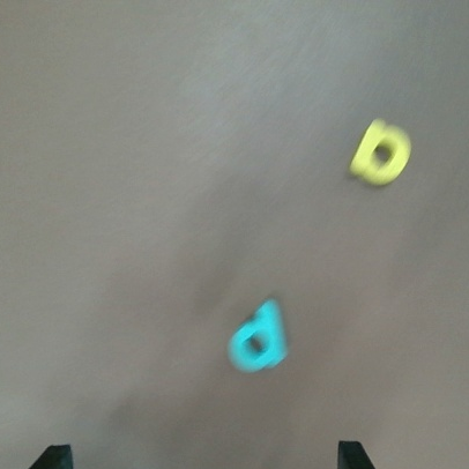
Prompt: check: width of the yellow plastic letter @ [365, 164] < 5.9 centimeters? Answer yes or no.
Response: Yes.

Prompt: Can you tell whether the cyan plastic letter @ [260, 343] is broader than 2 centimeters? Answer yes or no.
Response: Yes.

